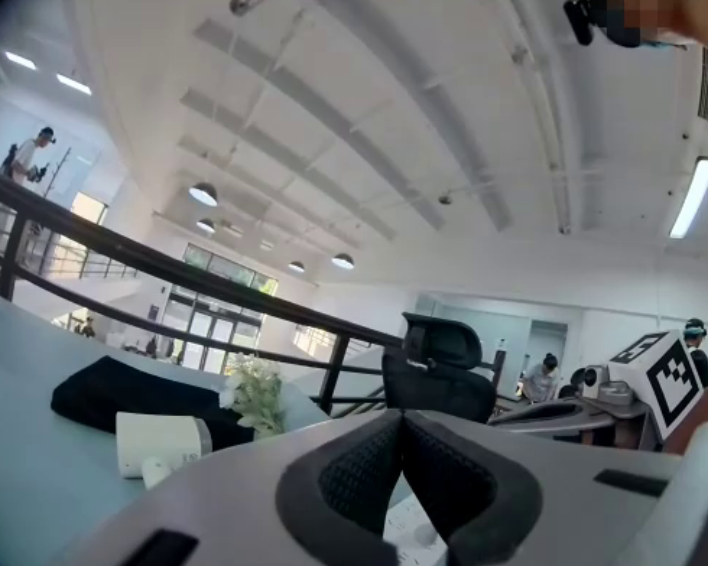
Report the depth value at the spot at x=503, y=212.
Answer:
3.327m
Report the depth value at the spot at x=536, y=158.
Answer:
2.022m
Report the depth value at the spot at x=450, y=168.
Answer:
3.034m
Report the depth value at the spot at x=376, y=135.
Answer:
3.098m
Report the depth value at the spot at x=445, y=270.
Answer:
4.245m
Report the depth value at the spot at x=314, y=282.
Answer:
7.196m
